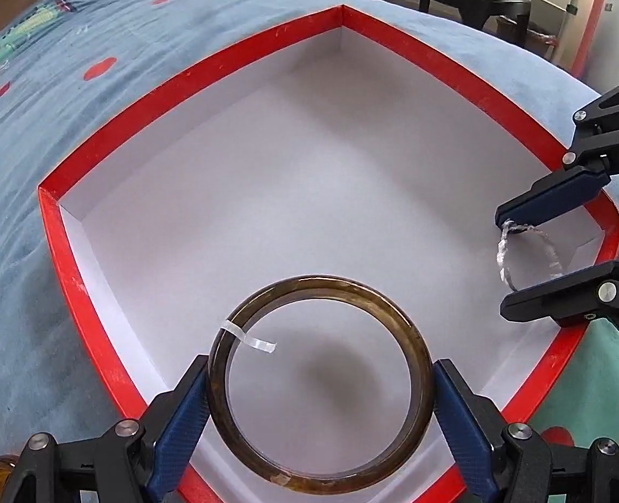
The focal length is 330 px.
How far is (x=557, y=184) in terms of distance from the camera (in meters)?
0.109

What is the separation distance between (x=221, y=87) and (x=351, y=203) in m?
0.101

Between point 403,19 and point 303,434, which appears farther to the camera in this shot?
point 403,19

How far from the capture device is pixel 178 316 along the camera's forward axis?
0.126m

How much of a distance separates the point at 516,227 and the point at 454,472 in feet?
0.357

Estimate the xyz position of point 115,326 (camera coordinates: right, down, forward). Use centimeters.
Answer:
(-7.9, 2.9, 11.6)

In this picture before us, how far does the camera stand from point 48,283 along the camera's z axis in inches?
5.29

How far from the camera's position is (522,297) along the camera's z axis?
4.16 inches

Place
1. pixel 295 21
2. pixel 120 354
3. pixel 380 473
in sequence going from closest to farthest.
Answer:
pixel 380 473 → pixel 120 354 → pixel 295 21

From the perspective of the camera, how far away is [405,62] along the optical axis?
0.163m

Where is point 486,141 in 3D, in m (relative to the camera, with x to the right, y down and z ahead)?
(0.093, -0.061, 0.154)

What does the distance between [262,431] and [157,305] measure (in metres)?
0.067

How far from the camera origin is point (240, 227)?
0.146 meters

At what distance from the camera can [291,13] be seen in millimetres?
267

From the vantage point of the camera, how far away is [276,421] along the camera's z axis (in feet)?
0.351

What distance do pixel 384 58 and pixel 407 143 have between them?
2.32 inches

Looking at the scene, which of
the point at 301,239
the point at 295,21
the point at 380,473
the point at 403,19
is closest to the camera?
the point at 380,473

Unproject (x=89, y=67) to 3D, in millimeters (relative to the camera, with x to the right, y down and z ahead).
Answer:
(-267, -227, 293)

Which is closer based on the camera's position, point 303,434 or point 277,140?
point 303,434

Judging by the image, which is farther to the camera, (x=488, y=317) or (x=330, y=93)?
(x=330, y=93)

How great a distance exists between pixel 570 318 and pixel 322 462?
0.102 meters

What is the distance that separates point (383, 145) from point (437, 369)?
11.5 cm

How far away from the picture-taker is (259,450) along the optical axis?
0.335 ft
